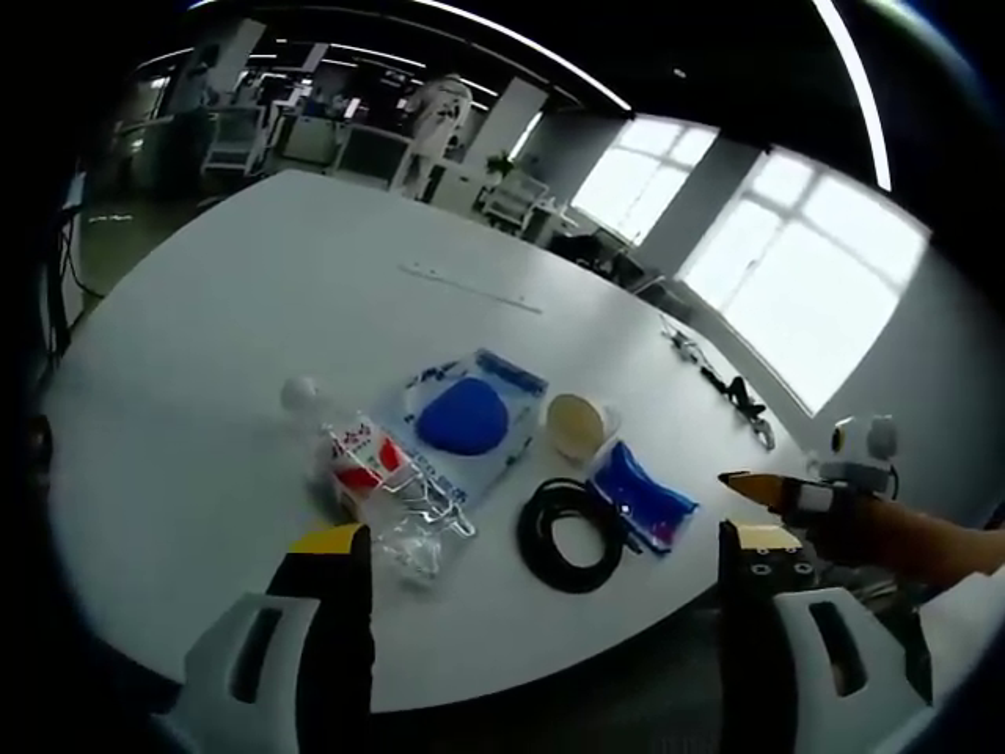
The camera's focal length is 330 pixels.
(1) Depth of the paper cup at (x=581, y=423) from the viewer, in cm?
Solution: approx. 35.5 cm
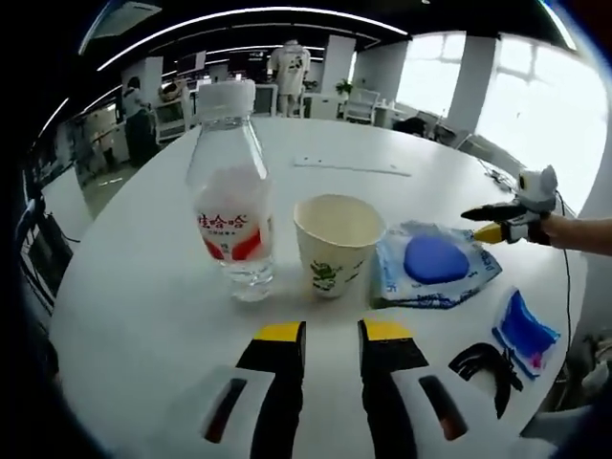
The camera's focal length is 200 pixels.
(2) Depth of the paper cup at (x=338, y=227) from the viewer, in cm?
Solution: approx. 17.0 cm
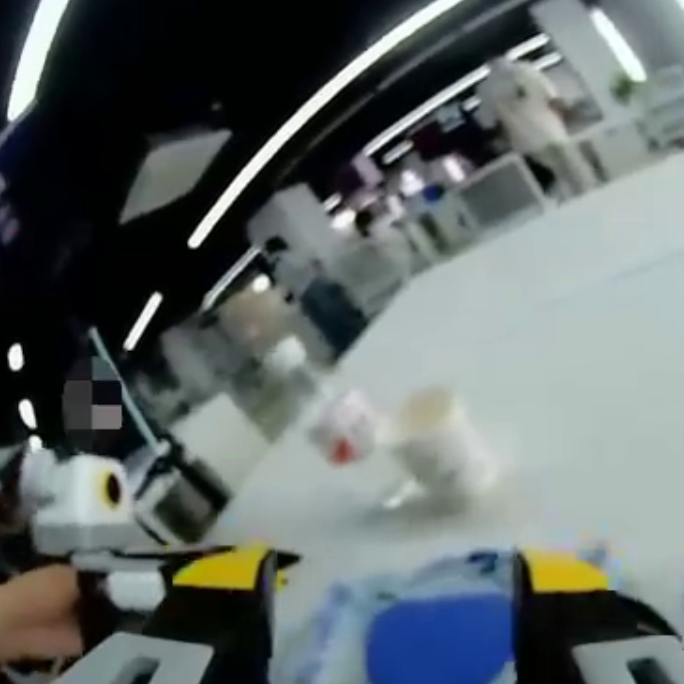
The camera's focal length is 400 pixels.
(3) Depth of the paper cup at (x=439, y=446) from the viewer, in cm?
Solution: approx. 27.4 cm
